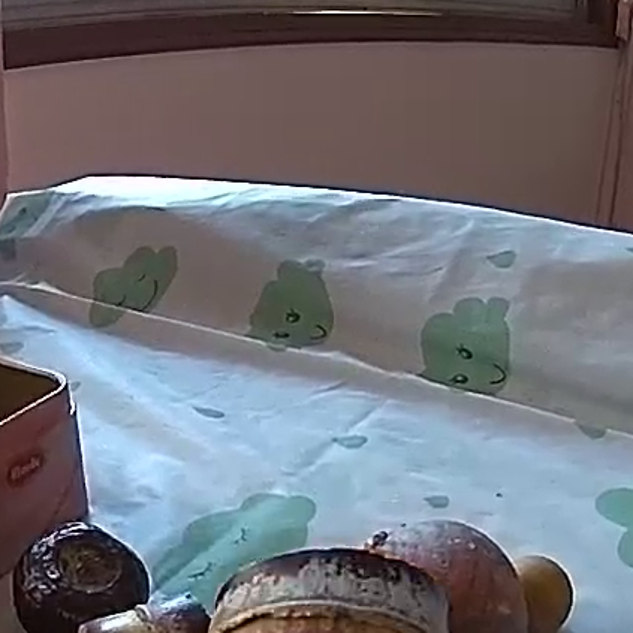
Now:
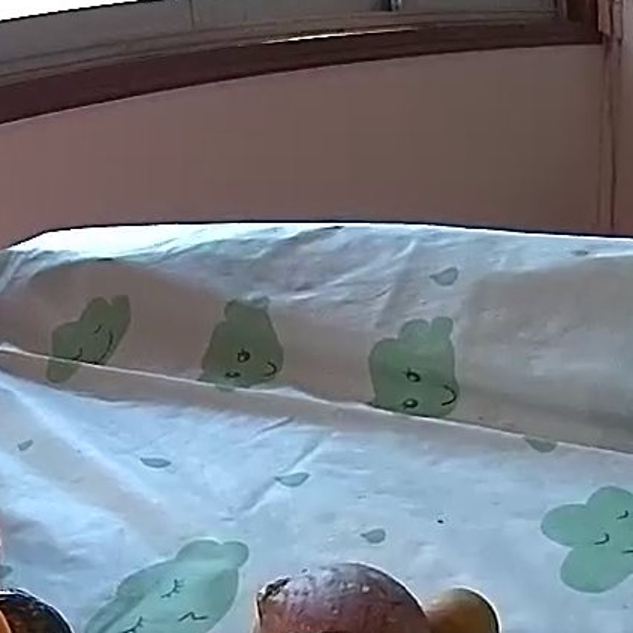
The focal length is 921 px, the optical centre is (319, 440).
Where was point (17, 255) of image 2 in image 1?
[59, 196]
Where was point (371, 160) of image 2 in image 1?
[382, 140]
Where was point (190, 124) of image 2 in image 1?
[208, 87]
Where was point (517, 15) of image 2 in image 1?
[537, 11]
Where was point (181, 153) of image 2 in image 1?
[197, 114]
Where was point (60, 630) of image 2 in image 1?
[139, 573]
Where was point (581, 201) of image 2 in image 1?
[583, 201]
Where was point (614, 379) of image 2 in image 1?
out of view
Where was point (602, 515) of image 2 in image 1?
out of view
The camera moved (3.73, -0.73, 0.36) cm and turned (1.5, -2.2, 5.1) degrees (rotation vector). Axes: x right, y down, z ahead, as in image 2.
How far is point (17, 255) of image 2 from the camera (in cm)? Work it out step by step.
Same point in image 1: (59, 196)
Lens distortion: too large to triangulate
Depth by eye ≈ 54.5 cm
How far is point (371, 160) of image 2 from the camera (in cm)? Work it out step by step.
Same point in image 1: (382, 140)
Lens distortion: too large to triangulate
Depth by eye ≈ 176.5 cm
